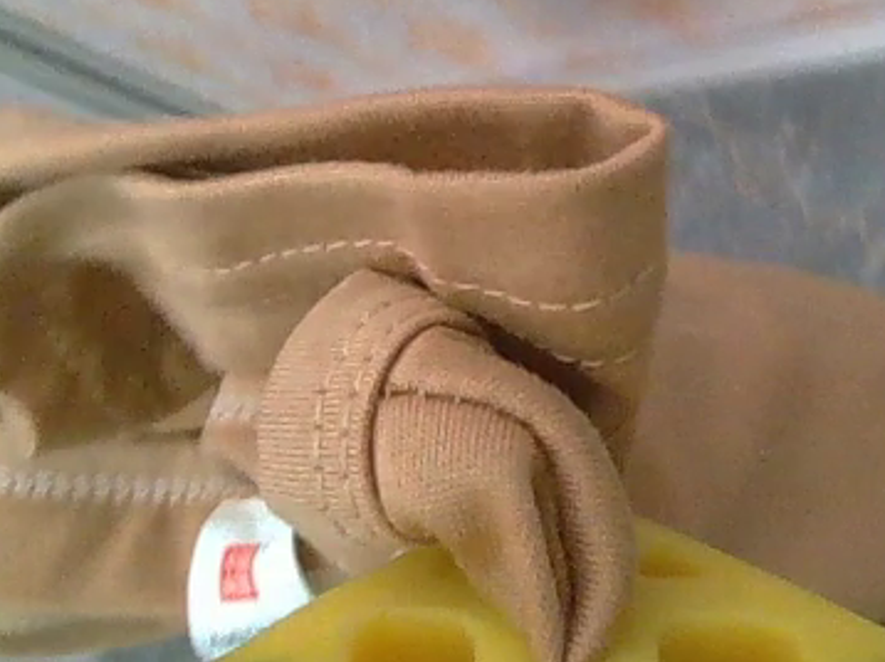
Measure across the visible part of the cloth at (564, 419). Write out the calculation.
Physical size: about 4.5 cm
Edge pixels: (536, 652), (604, 98)
Size in the image = sqrt((604 - 536)^2 + (652 - 98)^2) = 558 px
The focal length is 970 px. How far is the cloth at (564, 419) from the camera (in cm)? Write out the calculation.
Depth = focal length * physical size / size in the image = 970 * 4.5 / 558 = 7.8 cm
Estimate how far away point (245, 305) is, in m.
0.099
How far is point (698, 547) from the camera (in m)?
0.083
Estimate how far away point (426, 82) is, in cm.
61.1
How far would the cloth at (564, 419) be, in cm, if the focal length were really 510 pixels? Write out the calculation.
Depth = focal length * physical size / size in the image = 510 * 4.5 / 558 = 4.1 cm
